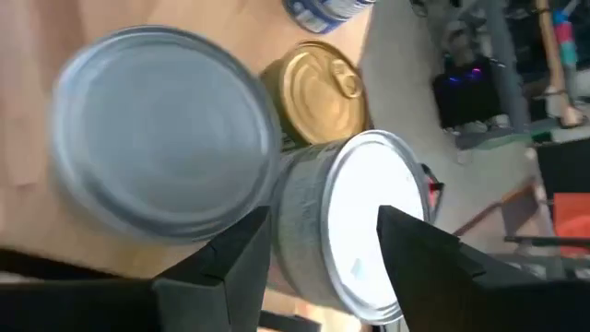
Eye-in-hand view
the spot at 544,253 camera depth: 2.022 metres
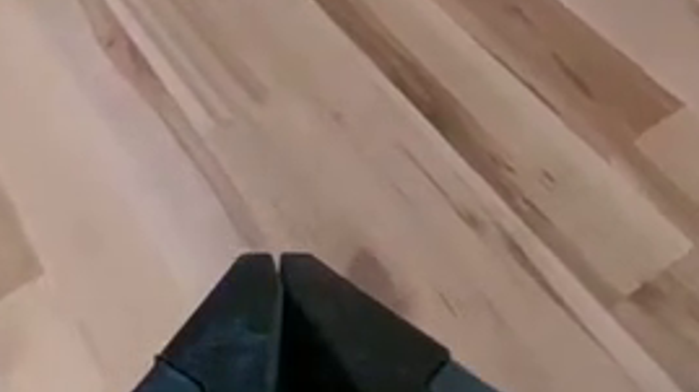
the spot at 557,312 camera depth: 0.343 metres
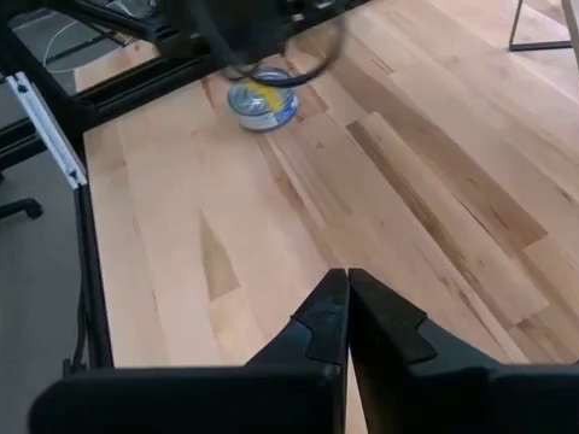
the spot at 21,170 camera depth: 2.075 metres
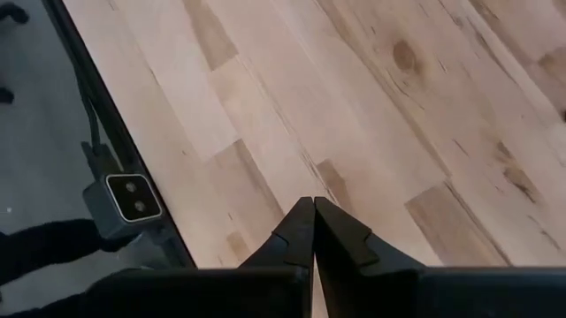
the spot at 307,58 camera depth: 0.253 metres
